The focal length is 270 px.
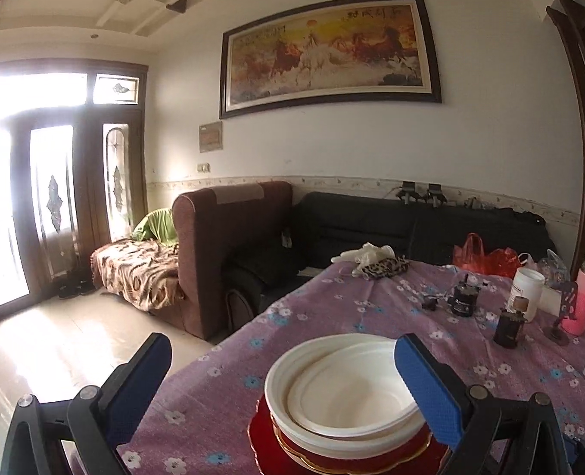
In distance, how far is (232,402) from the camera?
27.4 cm

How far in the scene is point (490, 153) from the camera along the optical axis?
135.8 cm

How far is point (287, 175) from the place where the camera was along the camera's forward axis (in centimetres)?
212.6

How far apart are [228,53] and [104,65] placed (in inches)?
62.53

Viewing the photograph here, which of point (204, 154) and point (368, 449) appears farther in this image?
point (204, 154)

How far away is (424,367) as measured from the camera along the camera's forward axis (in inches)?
3.03

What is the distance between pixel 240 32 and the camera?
1.988 m

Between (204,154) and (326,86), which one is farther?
(204,154)

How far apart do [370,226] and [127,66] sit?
3365mm

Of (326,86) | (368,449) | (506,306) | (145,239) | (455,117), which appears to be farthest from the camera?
(145,239)

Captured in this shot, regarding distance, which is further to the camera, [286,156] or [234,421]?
[286,156]

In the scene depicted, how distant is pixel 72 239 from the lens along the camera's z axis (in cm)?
214.7

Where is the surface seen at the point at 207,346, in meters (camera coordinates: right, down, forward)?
(-0.520, 0.665, 1.471)

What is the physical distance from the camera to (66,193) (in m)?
2.013

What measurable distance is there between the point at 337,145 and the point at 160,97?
7.588 ft

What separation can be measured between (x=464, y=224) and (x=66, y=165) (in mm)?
3533

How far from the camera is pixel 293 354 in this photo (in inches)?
9.68

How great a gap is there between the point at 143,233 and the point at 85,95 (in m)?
1.795

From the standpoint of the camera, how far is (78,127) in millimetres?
1971

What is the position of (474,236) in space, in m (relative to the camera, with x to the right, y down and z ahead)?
(0.893, -0.024, 1.073)

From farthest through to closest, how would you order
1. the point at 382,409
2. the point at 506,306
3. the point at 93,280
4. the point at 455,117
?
1. the point at 93,280
2. the point at 455,117
3. the point at 506,306
4. the point at 382,409

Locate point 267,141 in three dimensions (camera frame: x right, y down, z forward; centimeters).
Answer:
(-20.8, -81.9, 214.4)

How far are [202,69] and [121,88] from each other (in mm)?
1137
